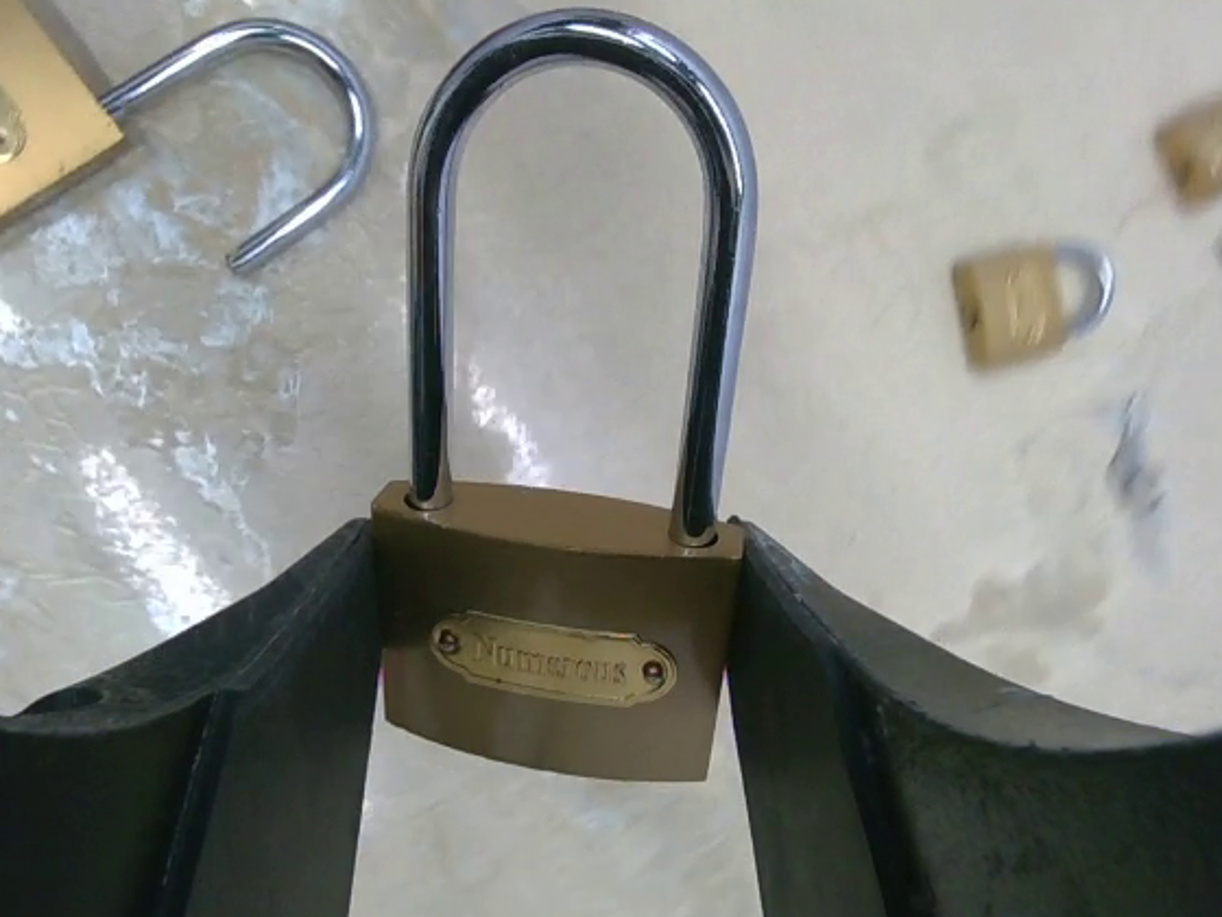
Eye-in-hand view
- In the real world, how wide is the brass padlock?
- I'd put it at 4.5 cm.
- The brass padlock — how long is it?
- Somewhere around 10.7 cm.
- Is the brass padlock farther from the camera than the worktop, or is it the other way around?
- The worktop is deeper.
